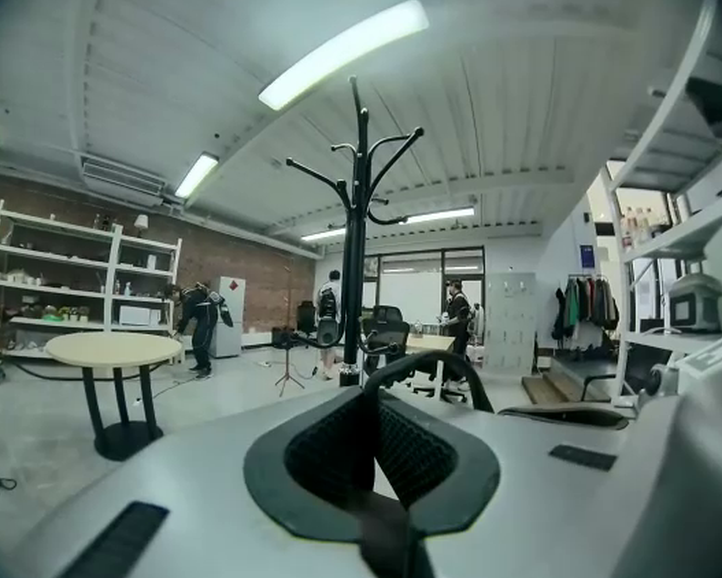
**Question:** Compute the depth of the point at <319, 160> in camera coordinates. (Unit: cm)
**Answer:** about 225.1 cm

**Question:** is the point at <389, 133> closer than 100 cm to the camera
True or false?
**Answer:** false

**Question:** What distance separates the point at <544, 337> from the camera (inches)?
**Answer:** about 115.8 in

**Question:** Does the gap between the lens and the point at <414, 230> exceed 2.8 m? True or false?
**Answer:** true

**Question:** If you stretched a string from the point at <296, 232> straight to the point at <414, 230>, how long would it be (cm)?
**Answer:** about 248.2 cm

